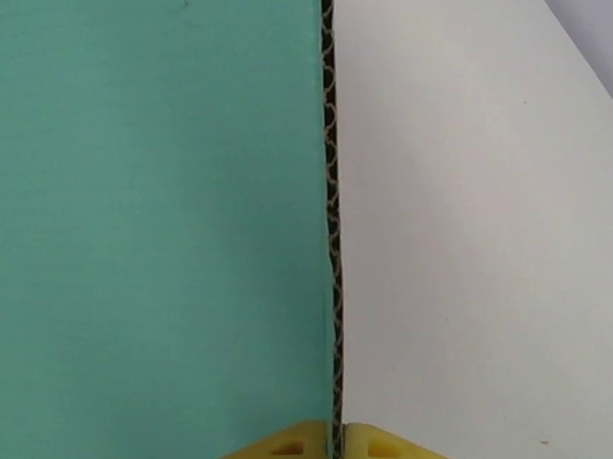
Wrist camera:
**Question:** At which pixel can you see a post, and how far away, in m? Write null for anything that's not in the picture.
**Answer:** null

**Question:** Checking: how far is the sheet at (118,202) from my camera right now? Write null for anything that's not in the picture.
**Answer:** It's roughly 0.121 metres from the lens.

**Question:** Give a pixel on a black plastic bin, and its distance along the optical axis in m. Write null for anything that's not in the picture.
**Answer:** null

